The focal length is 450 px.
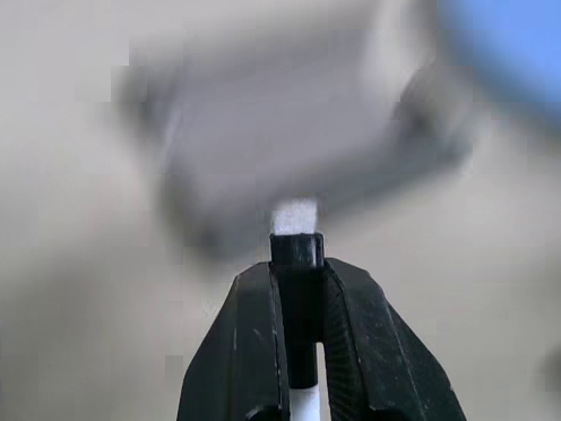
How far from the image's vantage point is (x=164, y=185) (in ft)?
0.766

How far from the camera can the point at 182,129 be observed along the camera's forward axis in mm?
253

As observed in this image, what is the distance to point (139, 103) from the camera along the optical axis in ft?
0.850

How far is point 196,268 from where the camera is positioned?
0.682 ft

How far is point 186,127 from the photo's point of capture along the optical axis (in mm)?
255

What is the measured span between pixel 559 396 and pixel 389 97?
0.189 meters

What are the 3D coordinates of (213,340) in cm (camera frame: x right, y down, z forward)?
(-1.1, 2.1, 7.0)

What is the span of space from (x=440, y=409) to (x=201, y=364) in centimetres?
3.4

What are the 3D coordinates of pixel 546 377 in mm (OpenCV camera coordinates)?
(124, 78, 208)

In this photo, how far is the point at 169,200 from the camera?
22.8 cm

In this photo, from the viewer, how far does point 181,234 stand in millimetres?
218

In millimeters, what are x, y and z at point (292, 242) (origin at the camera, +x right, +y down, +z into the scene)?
(2, 7, 96)

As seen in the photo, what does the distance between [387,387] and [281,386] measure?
1.5 cm

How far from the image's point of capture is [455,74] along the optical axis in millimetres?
315

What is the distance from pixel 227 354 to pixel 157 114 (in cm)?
21.5

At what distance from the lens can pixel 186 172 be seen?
23.9cm
